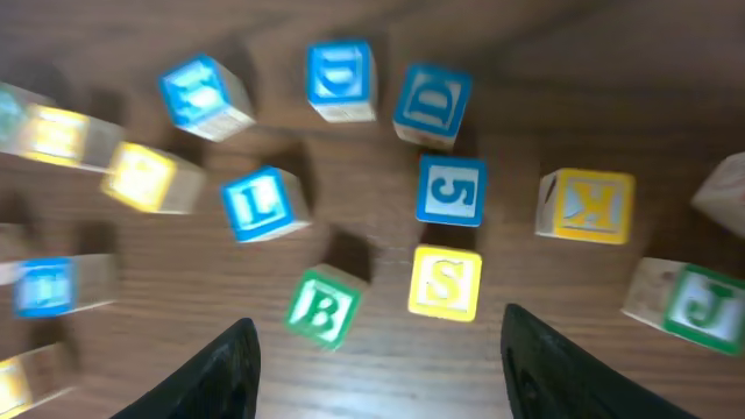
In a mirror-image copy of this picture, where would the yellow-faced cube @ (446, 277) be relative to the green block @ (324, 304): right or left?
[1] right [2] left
2
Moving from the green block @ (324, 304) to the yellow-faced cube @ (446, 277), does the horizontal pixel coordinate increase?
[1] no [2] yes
2
